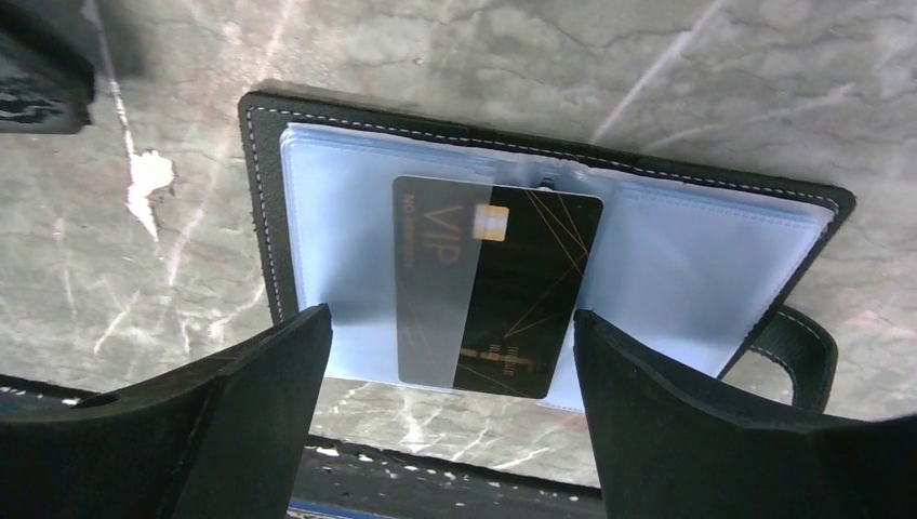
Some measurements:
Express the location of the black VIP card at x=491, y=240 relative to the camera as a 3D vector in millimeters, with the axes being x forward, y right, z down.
(132, 7, -5)
